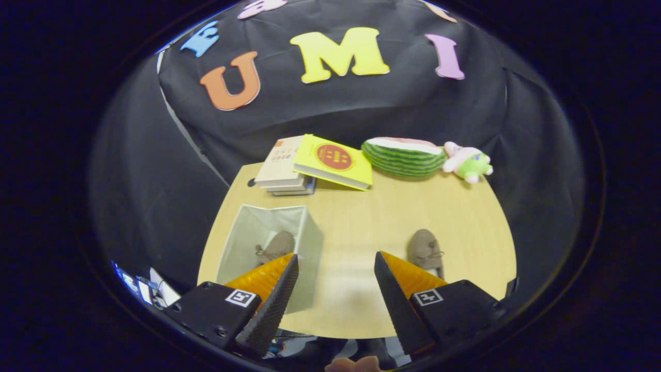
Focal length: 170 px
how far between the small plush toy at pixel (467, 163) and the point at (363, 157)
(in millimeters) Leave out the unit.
404

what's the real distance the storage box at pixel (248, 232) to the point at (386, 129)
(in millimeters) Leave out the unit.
711

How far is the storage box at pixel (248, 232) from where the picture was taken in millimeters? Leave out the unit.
393

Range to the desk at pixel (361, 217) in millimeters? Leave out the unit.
498

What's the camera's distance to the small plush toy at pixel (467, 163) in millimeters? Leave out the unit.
448

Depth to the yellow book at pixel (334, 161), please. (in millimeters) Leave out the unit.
545

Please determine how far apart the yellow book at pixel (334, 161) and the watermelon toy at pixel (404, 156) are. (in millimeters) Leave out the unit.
225

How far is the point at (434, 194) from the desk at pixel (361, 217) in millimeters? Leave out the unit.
276

